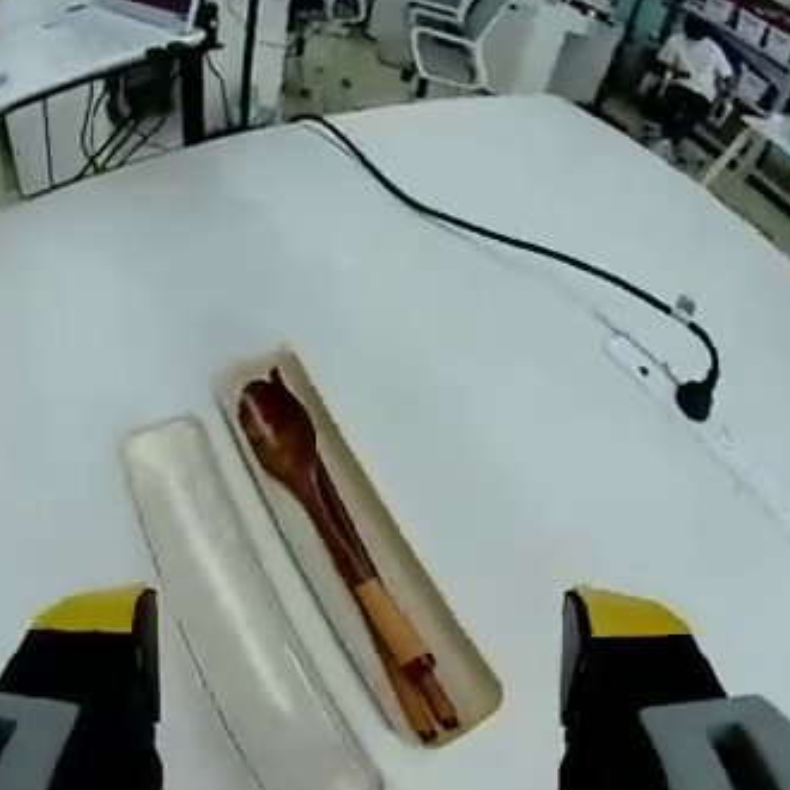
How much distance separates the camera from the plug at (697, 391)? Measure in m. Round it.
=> 0.34
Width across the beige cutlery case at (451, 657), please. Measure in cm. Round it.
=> 5
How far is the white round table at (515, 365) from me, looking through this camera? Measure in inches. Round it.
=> 14
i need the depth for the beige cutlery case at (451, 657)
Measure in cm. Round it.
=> 21
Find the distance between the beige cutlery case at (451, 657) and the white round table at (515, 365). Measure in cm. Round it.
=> 21
